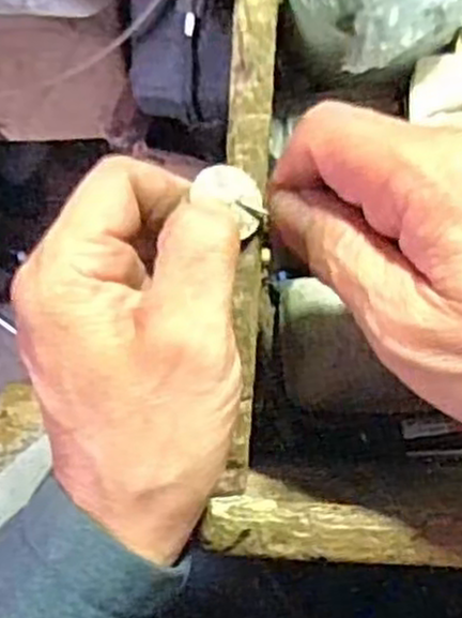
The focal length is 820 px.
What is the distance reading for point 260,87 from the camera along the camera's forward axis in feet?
0.900

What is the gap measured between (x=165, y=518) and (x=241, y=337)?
6.7 centimetres

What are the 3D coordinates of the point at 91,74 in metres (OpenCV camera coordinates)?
(-0.135, -0.224, 0.819)

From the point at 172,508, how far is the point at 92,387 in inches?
1.69

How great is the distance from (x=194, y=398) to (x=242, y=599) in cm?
15.5

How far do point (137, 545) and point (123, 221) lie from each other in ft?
0.325

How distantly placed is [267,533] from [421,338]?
93mm

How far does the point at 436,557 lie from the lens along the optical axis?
0.267 meters

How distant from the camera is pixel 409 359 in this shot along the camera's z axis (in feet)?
0.734

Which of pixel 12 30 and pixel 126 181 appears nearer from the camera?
pixel 126 181

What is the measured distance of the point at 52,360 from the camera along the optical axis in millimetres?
242

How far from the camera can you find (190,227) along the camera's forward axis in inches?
9.26

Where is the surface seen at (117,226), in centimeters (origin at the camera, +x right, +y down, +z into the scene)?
(-3.5, -2.5, 25.5)

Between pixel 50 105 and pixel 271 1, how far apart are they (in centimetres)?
59.1

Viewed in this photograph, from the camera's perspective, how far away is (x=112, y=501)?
23.8 centimetres

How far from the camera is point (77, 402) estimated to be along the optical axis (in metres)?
0.239

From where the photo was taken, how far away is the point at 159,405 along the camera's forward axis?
23.1 cm

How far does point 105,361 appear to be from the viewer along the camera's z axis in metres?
0.237

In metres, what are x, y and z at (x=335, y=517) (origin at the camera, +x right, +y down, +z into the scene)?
(0.035, 0.071, 0.271)
